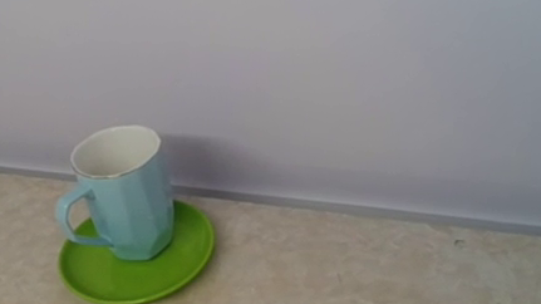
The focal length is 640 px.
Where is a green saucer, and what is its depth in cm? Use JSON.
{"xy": [98, 276], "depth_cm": 60.0}
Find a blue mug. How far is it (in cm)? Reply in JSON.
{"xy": [129, 186], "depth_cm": 54.1}
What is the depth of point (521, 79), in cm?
50.2
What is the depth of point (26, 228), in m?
0.692
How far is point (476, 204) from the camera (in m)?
0.593
